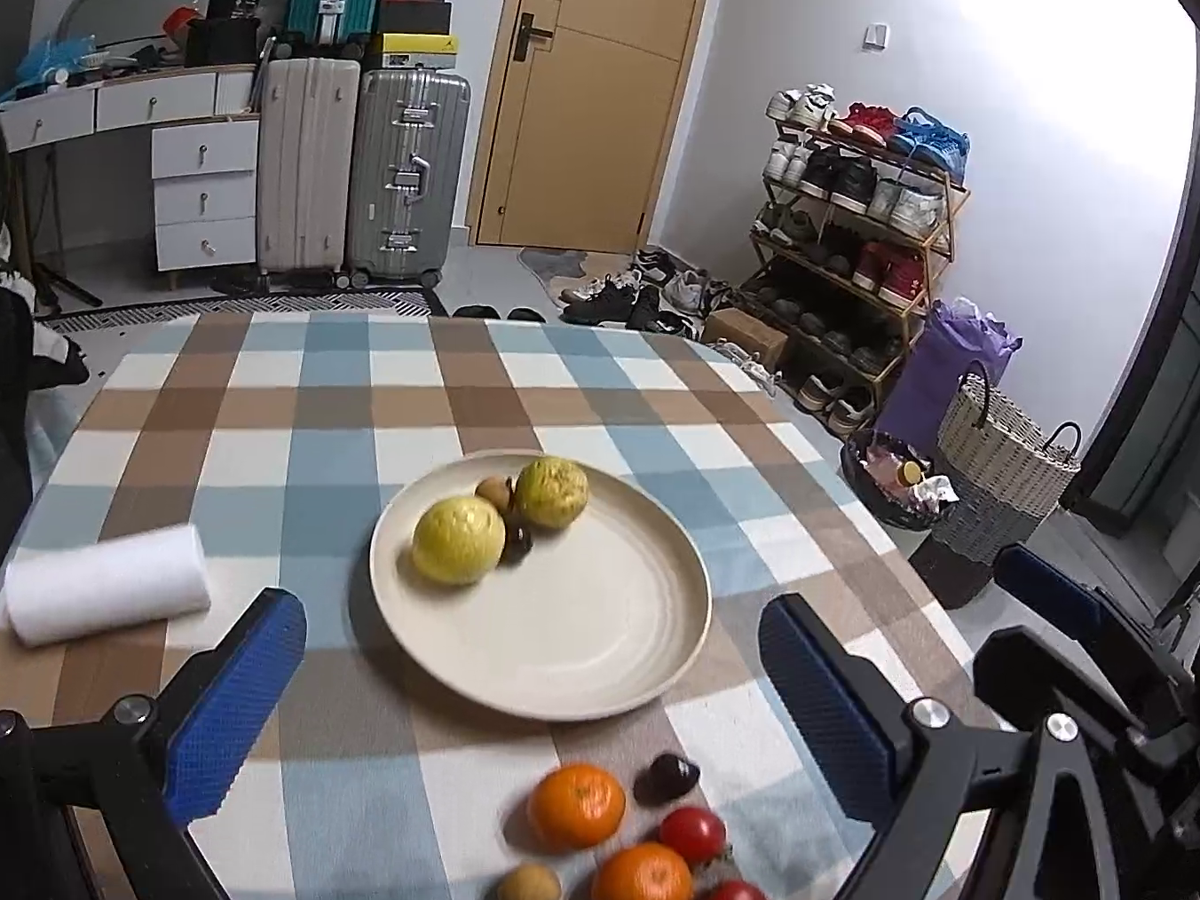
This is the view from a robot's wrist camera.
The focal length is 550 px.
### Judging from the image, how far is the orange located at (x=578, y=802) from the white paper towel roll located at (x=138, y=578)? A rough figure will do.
~23 centimeters

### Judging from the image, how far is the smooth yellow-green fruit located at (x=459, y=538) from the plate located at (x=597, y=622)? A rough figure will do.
~10 centimeters

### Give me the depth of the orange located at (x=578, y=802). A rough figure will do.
~18 centimeters

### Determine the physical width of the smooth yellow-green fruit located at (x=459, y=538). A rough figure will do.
~5 centimeters

